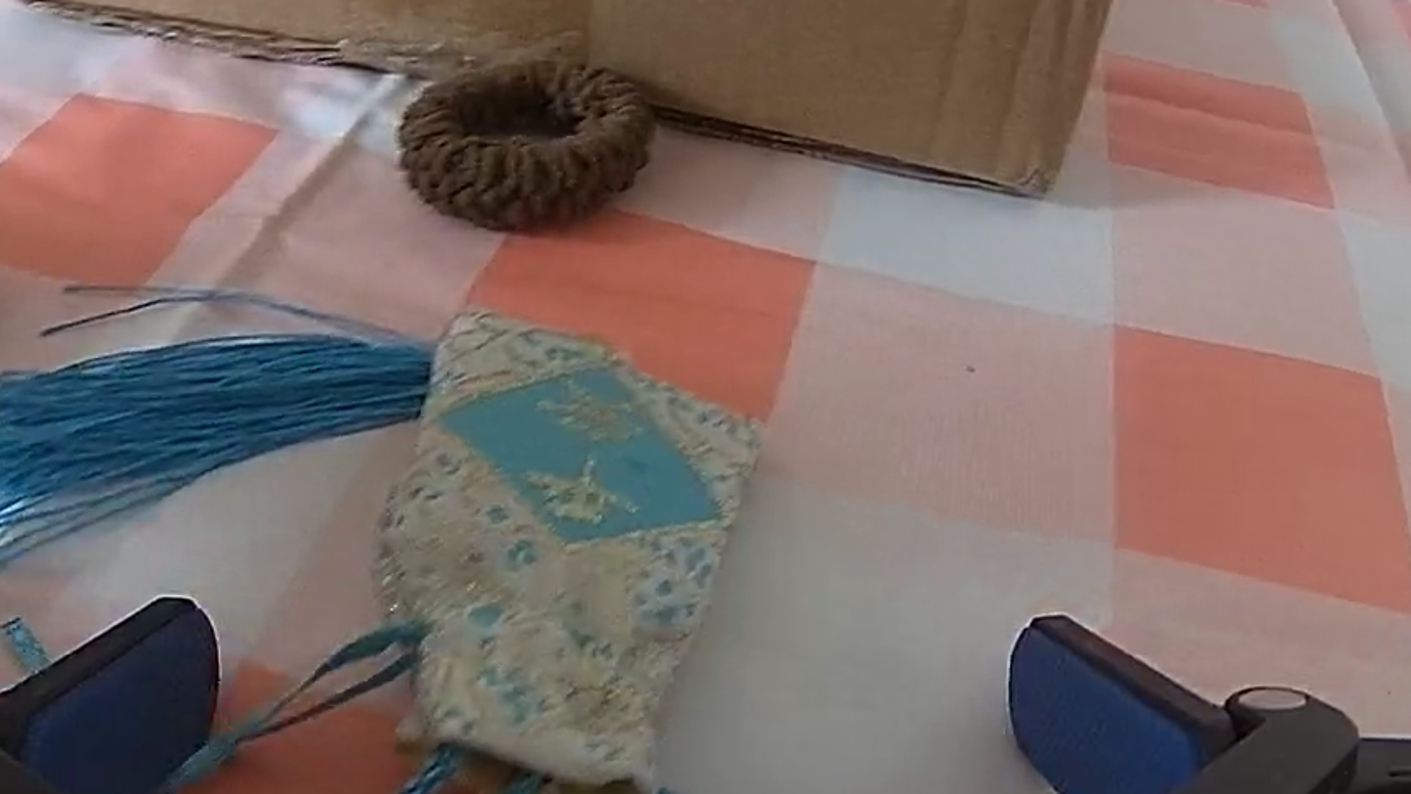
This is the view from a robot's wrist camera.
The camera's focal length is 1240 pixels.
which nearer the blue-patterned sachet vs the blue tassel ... The blue-patterned sachet.
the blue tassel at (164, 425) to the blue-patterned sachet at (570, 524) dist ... 7.3 cm.
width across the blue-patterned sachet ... 4.2 cm.
